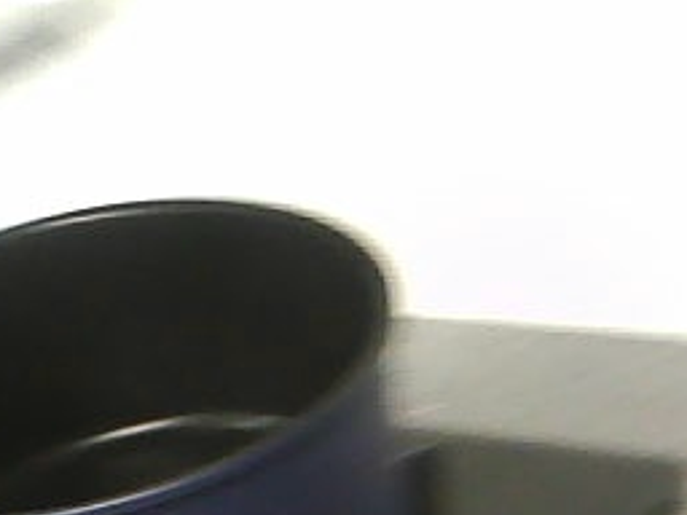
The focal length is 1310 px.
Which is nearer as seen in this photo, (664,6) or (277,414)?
(277,414)

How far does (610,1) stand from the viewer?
1.855ft

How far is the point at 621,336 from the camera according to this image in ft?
2.03

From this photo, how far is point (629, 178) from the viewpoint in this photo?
0.60 meters

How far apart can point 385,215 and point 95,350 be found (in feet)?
0.78

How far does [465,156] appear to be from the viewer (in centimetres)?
62.3

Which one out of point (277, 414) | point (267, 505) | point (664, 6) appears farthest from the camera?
point (664, 6)

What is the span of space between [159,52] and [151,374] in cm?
25.3

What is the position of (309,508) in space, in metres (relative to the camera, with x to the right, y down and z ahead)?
(-0.009, 0.064, 0.334)

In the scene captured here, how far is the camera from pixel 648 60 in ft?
1.87

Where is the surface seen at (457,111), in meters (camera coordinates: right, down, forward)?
(0.053, -0.067, 0.614)

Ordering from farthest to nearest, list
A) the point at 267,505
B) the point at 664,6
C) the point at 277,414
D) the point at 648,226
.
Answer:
the point at 648,226, the point at 664,6, the point at 277,414, the point at 267,505

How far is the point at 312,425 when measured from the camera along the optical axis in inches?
12.87

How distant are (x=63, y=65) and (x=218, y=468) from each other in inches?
16.37

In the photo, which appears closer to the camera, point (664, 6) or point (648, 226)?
point (664, 6)

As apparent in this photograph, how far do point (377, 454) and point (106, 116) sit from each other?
1.214ft

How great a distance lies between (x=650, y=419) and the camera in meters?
0.55

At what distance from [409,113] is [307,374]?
22.5 cm

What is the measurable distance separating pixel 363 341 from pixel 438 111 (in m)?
0.26

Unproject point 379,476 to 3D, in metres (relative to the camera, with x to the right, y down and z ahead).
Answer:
(0.010, 0.062, 0.368)

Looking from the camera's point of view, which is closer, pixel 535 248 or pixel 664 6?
pixel 664 6

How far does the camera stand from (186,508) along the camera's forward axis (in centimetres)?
30.9

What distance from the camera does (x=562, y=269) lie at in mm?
631
